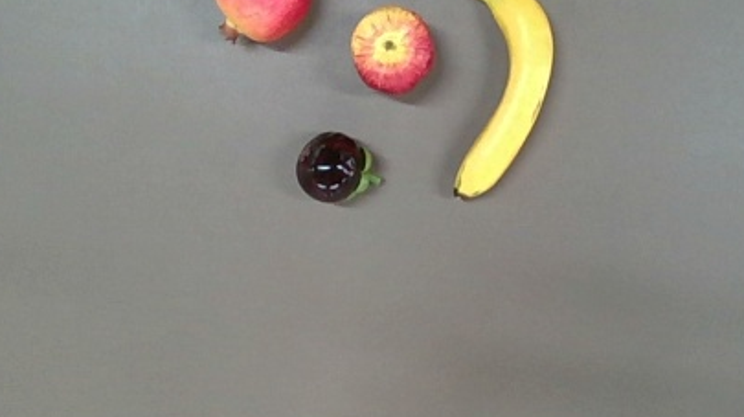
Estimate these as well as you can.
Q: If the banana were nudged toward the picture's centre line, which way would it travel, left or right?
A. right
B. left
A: B
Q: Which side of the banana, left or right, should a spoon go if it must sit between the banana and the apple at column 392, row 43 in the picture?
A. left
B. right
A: A
